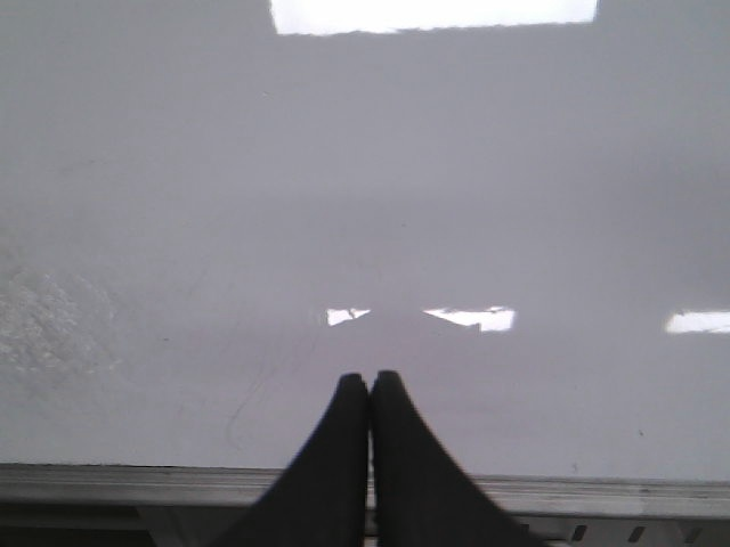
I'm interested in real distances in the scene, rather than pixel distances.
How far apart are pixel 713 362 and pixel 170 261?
11.34 inches

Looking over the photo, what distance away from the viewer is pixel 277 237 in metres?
0.30

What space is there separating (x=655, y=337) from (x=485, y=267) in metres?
0.09

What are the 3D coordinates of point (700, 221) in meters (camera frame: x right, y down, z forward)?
(0.169, -0.021, 0.288)

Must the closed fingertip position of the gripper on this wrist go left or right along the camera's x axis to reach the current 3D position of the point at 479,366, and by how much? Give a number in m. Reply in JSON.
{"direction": "right", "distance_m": 0.057}

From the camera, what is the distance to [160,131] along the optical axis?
0.30m

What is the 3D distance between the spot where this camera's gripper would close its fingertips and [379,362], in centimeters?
18.2

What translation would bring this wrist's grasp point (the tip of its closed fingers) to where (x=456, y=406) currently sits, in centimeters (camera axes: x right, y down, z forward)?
(4.5, 4.4, 17.8)

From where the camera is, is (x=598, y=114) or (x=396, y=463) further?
(x=598, y=114)

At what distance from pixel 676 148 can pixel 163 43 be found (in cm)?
27.6

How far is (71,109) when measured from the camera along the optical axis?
0.31m

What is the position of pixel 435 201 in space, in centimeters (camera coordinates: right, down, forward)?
(3.5, -3.2, 29.6)

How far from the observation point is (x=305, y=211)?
300 mm

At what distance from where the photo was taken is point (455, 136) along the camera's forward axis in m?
0.30

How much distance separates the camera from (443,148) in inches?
11.66

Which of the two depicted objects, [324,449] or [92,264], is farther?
[92,264]

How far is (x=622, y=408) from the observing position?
289mm

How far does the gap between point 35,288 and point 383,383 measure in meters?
0.27

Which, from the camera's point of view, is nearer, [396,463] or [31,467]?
[396,463]

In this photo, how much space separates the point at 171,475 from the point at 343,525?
272 mm

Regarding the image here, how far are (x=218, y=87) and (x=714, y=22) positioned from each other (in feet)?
0.85

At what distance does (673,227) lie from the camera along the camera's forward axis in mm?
288

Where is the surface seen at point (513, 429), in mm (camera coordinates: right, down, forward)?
(75, 87, 293)

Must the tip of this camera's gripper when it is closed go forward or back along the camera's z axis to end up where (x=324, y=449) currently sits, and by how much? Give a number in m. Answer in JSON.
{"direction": "back", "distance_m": 0.034}

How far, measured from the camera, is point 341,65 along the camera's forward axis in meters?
0.30
